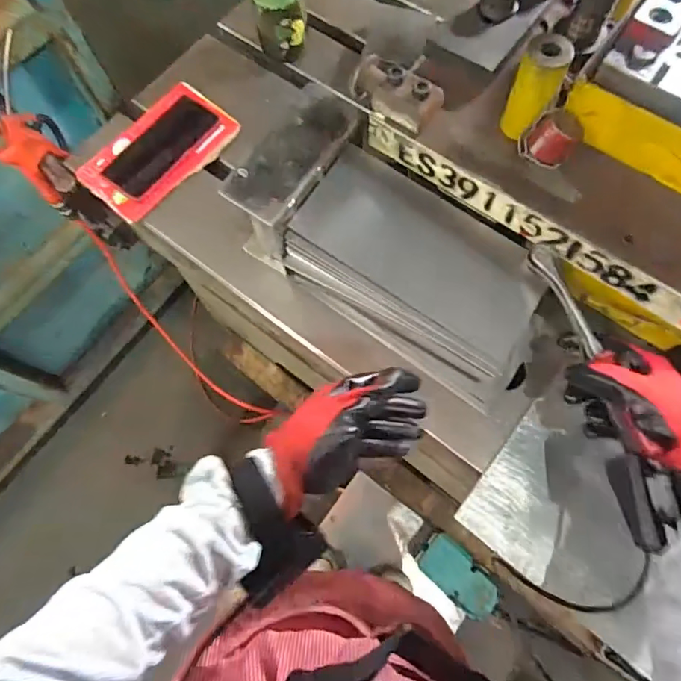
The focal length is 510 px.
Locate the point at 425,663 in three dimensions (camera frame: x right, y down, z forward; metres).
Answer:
(0.070, 0.264, 0.437)

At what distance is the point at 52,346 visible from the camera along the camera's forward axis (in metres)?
1.328

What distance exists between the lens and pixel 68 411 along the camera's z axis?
60.60 inches

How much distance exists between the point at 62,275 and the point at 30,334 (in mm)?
175

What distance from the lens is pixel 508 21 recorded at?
1.703ft

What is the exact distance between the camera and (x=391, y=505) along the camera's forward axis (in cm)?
134.0

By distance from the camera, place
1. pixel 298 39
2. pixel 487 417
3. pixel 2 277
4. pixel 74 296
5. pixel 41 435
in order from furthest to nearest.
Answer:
pixel 41 435
pixel 74 296
pixel 2 277
pixel 298 39
pixel 487 417

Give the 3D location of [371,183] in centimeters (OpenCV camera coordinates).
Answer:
(3.4, -16.8, 53.0)

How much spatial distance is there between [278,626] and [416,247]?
1.266ft

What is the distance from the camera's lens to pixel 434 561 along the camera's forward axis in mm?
1208

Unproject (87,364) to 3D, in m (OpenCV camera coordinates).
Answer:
(-0.731, 0.065, 1.493)

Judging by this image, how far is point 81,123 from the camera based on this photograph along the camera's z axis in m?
0.988

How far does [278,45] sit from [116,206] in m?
0.313

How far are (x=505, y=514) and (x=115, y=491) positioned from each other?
1.370m

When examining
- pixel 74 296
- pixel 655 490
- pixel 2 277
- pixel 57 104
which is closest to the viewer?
pixel 655 490

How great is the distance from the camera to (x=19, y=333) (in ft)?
3.900

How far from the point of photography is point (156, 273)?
159.9 centimetres

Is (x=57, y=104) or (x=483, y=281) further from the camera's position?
(x=57, y=104)

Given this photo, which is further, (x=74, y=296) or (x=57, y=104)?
(x=74, y=296)

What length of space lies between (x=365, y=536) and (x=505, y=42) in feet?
3.711

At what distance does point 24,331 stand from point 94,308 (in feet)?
0.654

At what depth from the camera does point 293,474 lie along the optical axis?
39.3 centimetres
